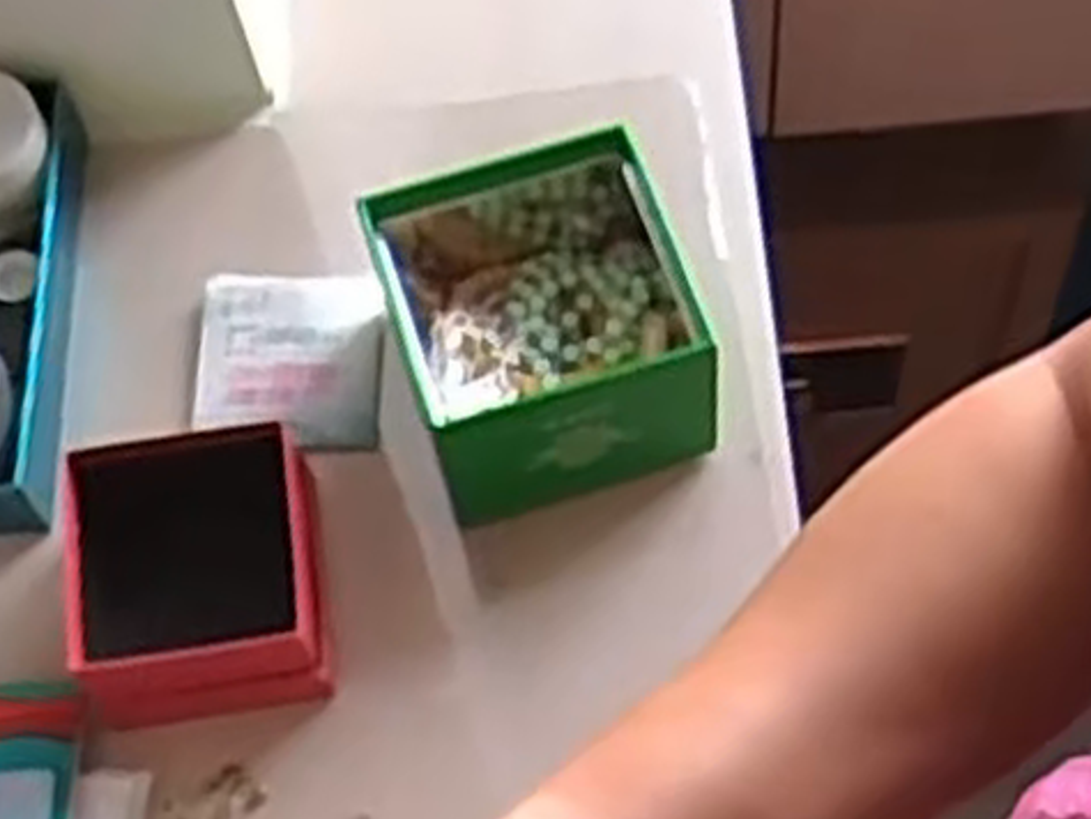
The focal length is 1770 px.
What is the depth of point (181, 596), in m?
0.591
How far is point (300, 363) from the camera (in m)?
0.668
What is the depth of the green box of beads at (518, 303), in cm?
64.4
